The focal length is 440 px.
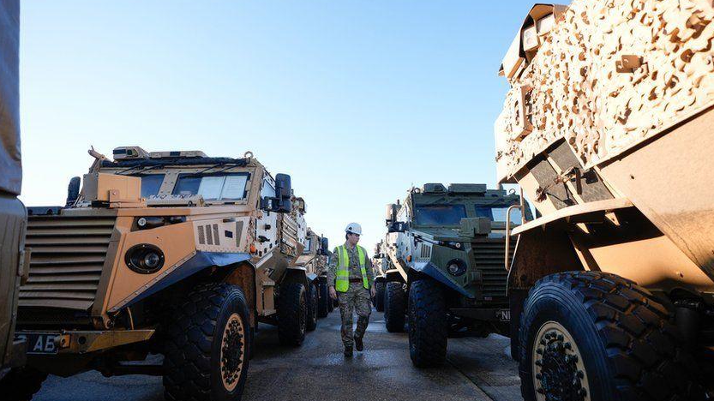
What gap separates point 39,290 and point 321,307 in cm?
927

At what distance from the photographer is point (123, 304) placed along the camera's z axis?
2.98 metres

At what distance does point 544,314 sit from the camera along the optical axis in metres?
2.26

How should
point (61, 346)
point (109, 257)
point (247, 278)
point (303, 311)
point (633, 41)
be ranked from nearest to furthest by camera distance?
point (633, 41) → point (61, 346) → point (109, 257) → point (247, 278) → point (303, 311)

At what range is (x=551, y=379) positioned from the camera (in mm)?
2167

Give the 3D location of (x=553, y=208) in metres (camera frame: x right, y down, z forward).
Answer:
(1.33, 0.05, 3.02)

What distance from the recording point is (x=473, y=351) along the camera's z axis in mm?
6333

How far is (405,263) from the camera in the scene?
6.53m

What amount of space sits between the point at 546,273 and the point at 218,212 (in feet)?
9.47

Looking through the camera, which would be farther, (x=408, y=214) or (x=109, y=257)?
(x=408, y=214)

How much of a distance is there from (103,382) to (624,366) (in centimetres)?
489

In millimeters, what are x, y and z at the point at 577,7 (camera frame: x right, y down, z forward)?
(1161, -1020, 2339)

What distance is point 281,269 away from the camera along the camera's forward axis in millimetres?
6675

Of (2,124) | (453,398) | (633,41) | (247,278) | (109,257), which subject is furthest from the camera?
(247,278)

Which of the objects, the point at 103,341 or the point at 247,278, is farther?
the point at 247,278

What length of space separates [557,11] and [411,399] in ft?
10.5

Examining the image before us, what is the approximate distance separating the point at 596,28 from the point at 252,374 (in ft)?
14.9

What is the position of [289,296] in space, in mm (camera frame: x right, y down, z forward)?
(-989, 1403, 6468)

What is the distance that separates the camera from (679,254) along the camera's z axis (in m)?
2.11

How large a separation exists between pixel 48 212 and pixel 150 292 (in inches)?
42.3

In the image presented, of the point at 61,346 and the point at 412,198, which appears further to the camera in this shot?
the point at 412,198

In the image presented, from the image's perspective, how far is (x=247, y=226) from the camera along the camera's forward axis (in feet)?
16.3

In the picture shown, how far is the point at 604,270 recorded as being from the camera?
2835mm
